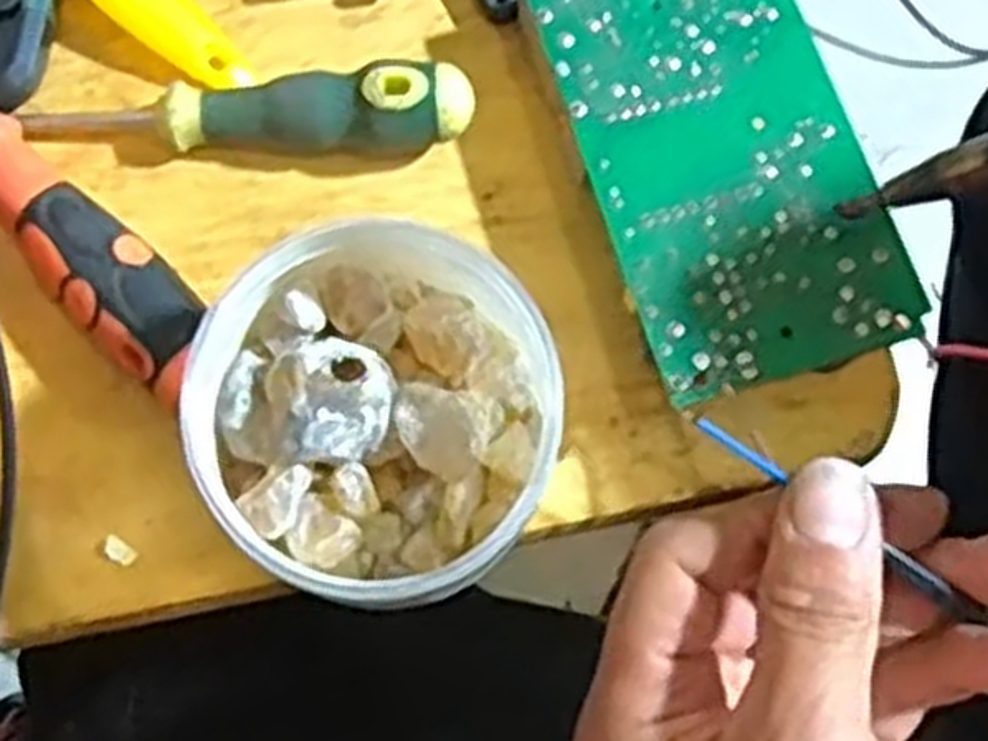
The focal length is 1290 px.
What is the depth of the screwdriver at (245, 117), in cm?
35.5
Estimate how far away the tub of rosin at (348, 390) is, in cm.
30.4
